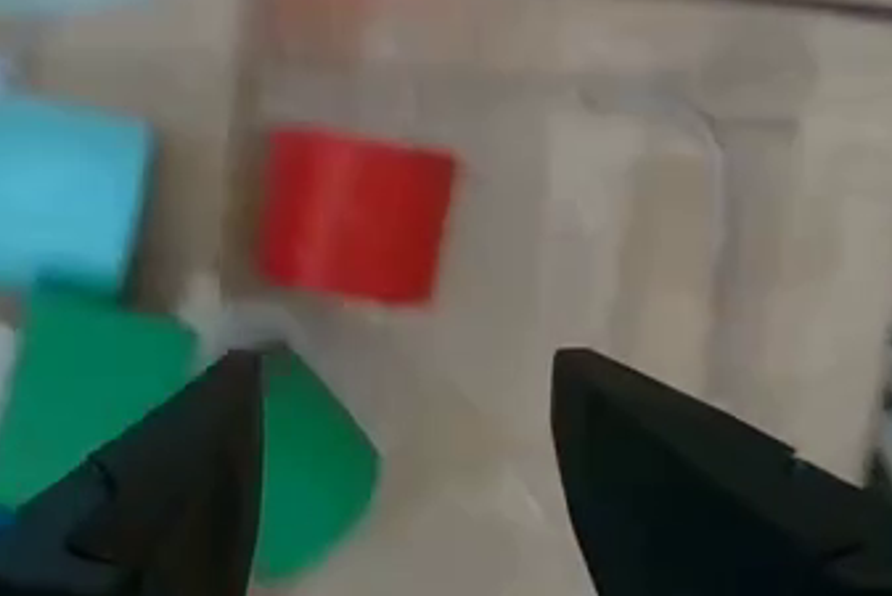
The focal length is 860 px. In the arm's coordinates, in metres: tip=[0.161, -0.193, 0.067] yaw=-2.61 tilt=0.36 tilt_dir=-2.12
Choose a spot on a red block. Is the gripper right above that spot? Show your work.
Red block: at (356, 189)
Spot straight below the gripper: (276, 293)
Offset right in the picture ≈ 0.011 m
Offset up in the picture ≈ 0.021 m
Picture right, in the arm's axes = (cos(yaw), sin(yaw)) = (cos(-2.61), sin(-2.61)) = (-0.862, -0.507)
Picture up, in the arm's axes = (-sin(yaw), cos(yaw)) = (0.507, -0.862)
Move = offset right × picture right + offset up × picture up = 0.011 × (-0.862, -0.507) + 0.021 × (0.507, -0.862) = (0.001, -0.024) m
New position = tip + move = (0.161, -0.193) + (0.001, -0.024) = (0.162, -0.217) m
Distance to move = √(0.001² + (-0.024)²) = 0.024 m
Lined up (within 0.02 m)? 0.024 ≥ 0.02, so no
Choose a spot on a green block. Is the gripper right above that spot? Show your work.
Green block: at (104, 369)
Spot straight below the gripper: (276, 293)
Offset right in the picture ≈ -0.033 m
Offset up in the picture ≈ -0.009 m
Picture right, in the arm's axes = (cos(yaw), sin(yaw)) = (cos(-2.61), sin(-2.61)) = (-0.862, -0.507)
Picture up, in the arm's axes = (-sin(yaw), cos(yaw)) = (0.507, -0.862)
Move = offset right × picture right + offset up × picture up = -0.033 × (-0.862, -0.507) + (-0.009) × (0.507, -0.862) = (0.024, 0.024) m
New position = tip + move = (0.161, -0.193) + (0.024, 0.024) = (0.185, -0.169) m
Distance to move = √(0.024² + 0.024²) = 0.034 m
Lined up (within 0.02 m)? 0.034 ≥ 0.02, so no
